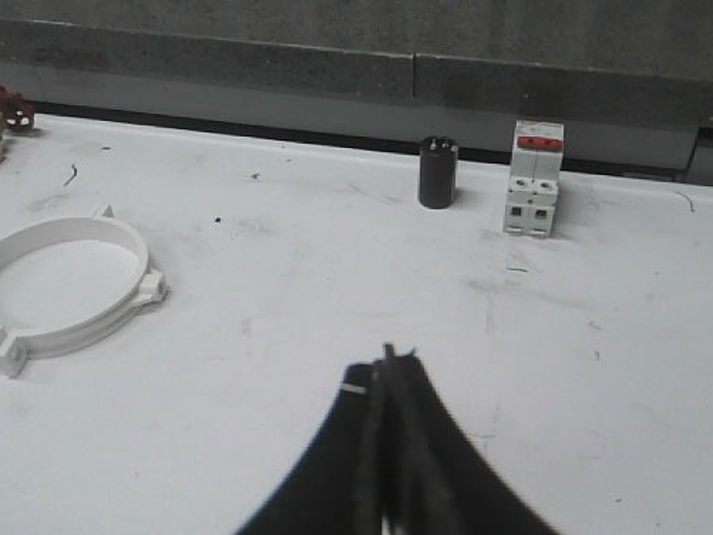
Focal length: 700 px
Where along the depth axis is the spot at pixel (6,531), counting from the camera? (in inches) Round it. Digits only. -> 14
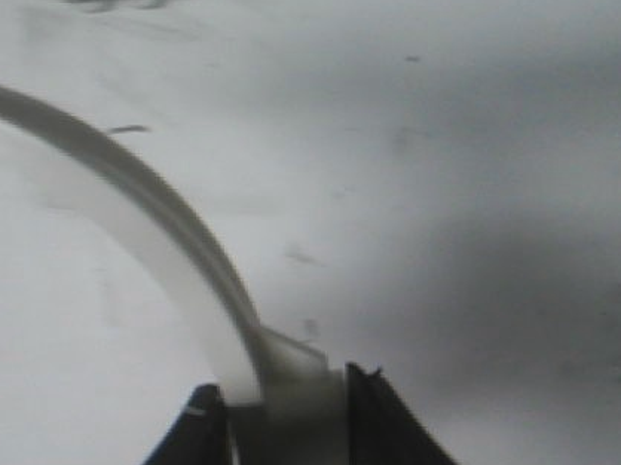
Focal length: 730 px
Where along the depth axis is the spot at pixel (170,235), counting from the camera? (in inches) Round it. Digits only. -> 4
